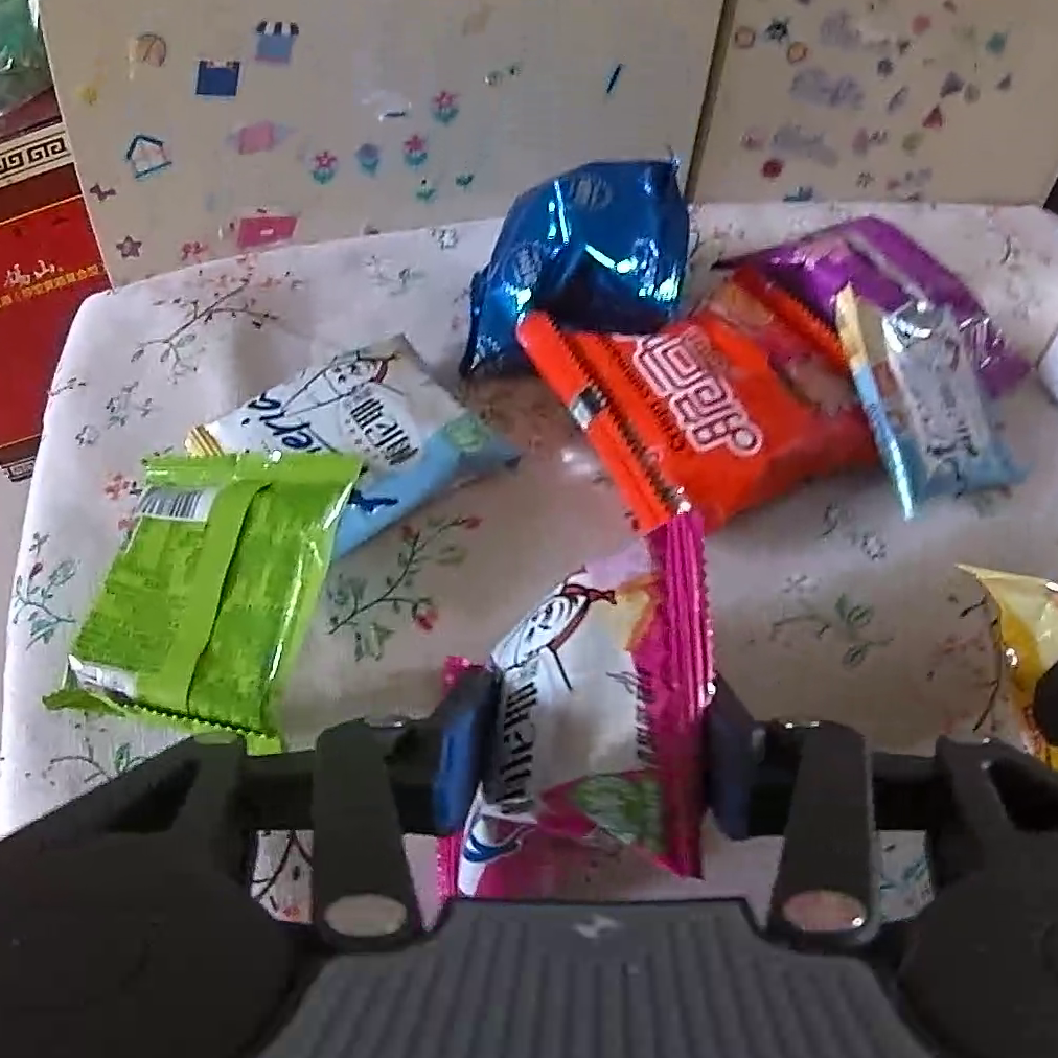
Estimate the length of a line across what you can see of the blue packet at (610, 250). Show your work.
Actual size ~ 7.9 cm
Edge pixels: (470, 292), (689, 227)
Apparent size = sqrt((689 - 470)**2 + (292 - 227)**2) = 228 px
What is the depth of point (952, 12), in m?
0.290
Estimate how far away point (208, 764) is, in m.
0.083
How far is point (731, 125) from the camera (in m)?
0.319
